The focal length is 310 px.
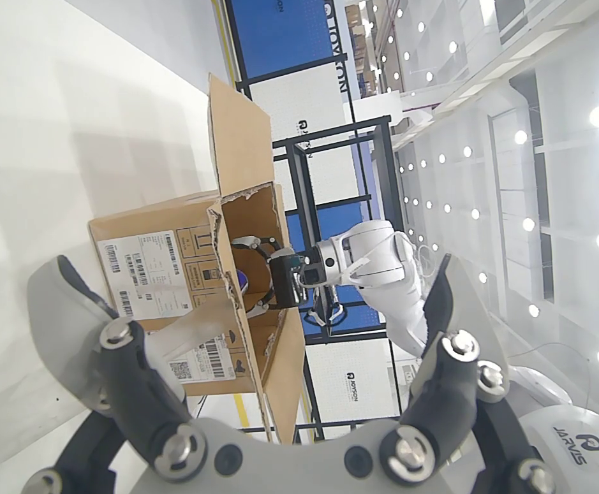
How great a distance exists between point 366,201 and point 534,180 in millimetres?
2751

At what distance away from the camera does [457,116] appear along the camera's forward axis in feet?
16.939

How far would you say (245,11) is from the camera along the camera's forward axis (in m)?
3.003

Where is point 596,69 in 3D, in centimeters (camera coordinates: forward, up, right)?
(308.6, 194.2, 324.3)

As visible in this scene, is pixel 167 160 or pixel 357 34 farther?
pixel 357 34

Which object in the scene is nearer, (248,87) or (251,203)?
(251,203)

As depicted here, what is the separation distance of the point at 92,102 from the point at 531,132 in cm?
523.1

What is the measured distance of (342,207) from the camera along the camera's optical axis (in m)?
3.254

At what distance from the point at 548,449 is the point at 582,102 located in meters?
4.544

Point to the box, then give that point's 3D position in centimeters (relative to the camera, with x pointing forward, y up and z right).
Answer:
(159, 267), at (33.8, -2.3, -15.7)

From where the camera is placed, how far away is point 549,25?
318.3cm

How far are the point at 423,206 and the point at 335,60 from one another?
4.070 m

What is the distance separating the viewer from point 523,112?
406.6cm

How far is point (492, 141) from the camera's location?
15.155ft

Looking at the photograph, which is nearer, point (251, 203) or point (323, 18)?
point (251, 203)

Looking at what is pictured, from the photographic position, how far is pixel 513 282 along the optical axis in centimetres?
477.2

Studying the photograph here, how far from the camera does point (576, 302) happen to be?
3842 millimetres

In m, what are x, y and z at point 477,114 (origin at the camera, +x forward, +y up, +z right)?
(4.719, 2.088, 2.804)
